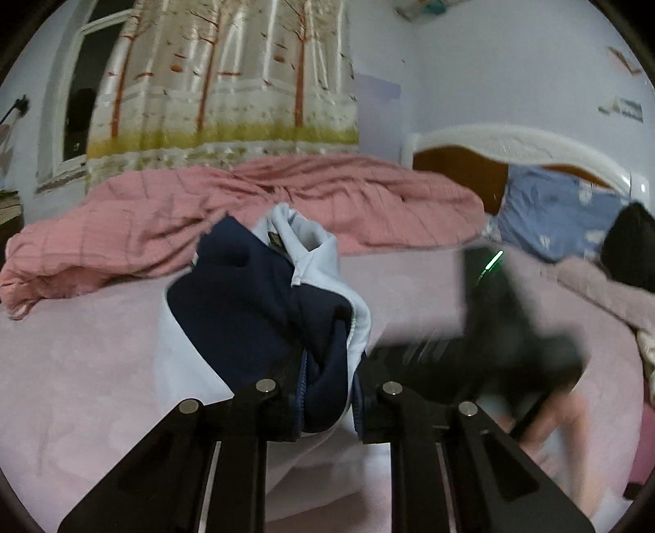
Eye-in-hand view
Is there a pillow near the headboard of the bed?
Yes, there is a pillow near the headboard.

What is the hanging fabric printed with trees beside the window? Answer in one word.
Curtain

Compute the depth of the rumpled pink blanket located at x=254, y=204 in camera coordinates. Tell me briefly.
63.7 cm from the camera.

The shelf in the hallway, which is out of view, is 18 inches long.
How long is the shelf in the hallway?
The shelf in the hallway is 18 inches long.

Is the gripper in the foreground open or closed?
Closed on the garment

